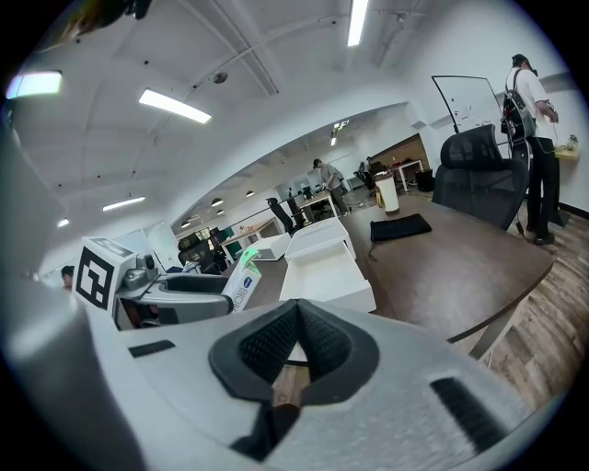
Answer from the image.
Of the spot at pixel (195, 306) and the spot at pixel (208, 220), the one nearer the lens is the spot at pixel (195, 306).
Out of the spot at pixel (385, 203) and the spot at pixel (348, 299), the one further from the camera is the spot at pixel (385, 203).
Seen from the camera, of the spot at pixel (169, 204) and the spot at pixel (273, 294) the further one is the spot at pixel (169, 204).
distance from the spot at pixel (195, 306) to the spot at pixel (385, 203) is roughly 71.8 centimetres
